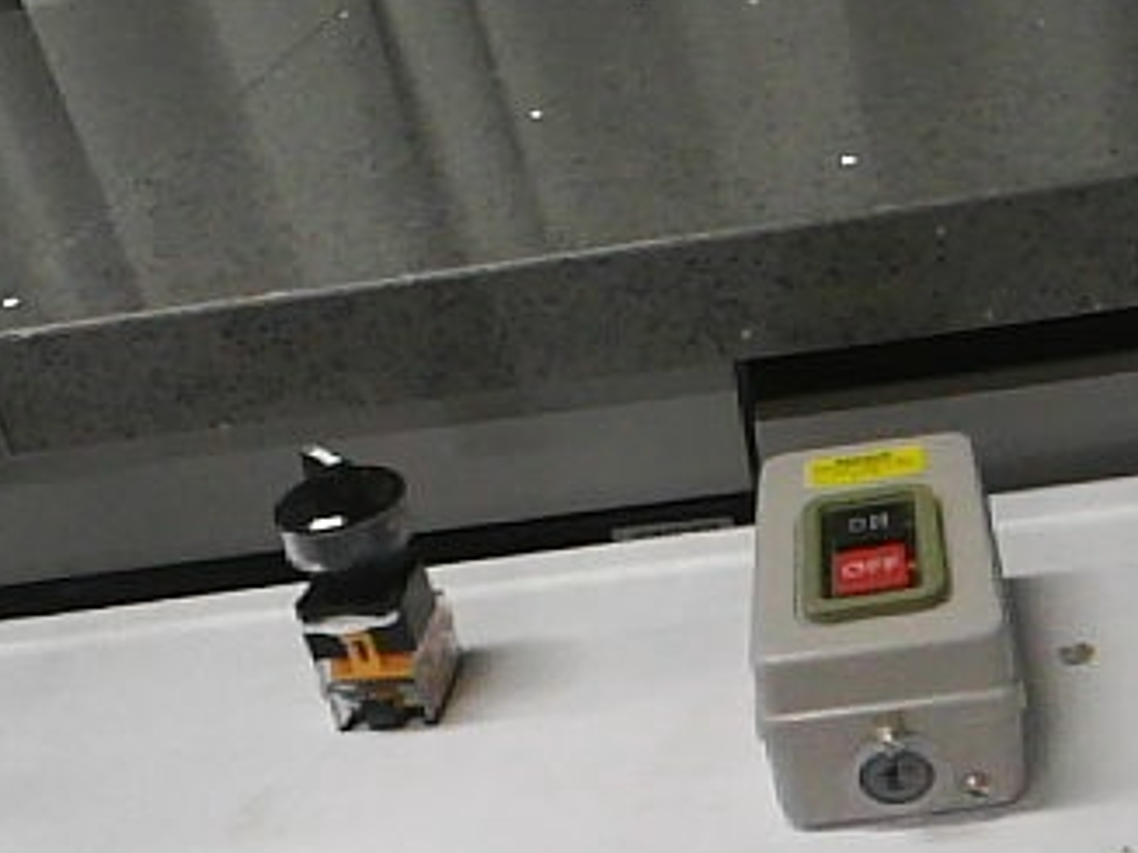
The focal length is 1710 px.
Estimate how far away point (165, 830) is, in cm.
44.4
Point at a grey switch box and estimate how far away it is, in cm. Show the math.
Location: (892, 694)
Edge pixels: (753, 649), (1009, 614)
Size in the image = sqrt((1009 - 753)**2 + (649 - 614)**2) = 258 px
Physical size ~ 5.6 cm
Distance from the camera = focal length * physical size / size in the image = 1710 * 5.6 / 258 = 37.1 cm
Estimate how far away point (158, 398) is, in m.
0.509
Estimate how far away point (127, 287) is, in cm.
52.7
